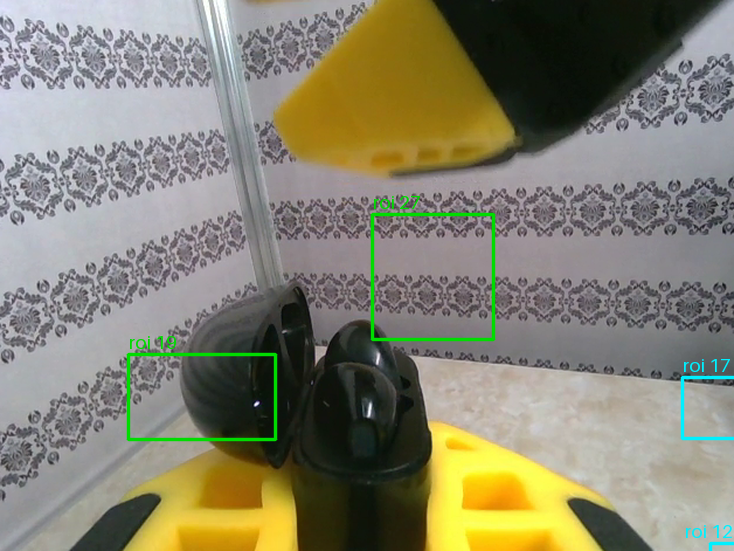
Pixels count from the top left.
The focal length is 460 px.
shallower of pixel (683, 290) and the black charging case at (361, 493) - The black charging case at (361, 493)
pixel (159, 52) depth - 0.639 m
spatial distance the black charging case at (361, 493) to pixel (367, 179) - 0.686 m
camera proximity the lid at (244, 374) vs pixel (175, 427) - The lid at (244, 374)
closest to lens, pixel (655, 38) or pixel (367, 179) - Pixel (655, 38)
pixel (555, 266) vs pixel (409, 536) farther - Pixel (555, 266)
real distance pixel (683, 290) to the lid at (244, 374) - 0.684 m
